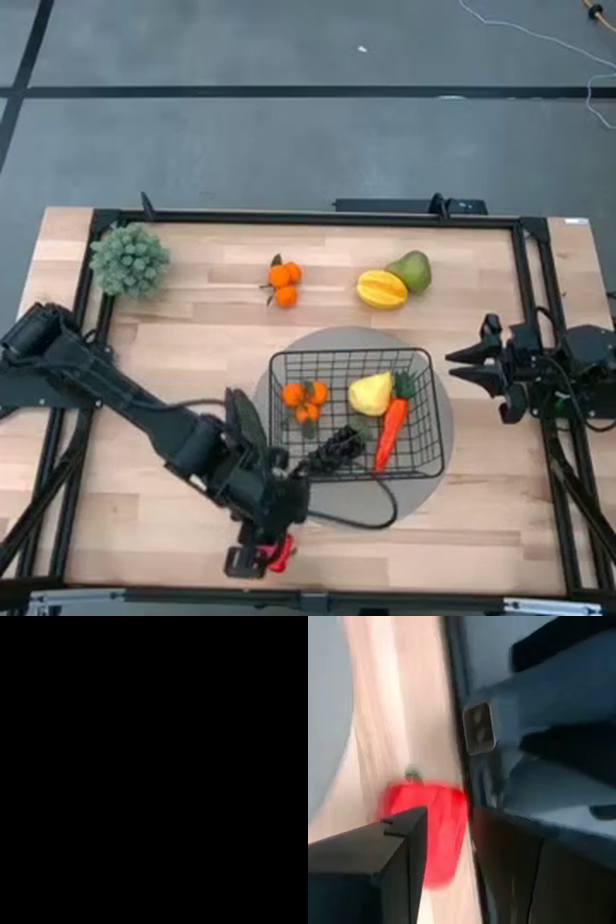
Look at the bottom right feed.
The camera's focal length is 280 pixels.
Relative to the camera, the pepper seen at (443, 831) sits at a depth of 0.202 metres.
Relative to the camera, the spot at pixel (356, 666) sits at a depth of 0.238 metres.
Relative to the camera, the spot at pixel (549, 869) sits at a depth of 0.064 metres.
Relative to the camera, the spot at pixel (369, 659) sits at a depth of 0.244 metres.
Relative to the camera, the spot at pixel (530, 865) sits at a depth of 0.072 metres.
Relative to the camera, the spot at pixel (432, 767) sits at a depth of 0.268 metres.
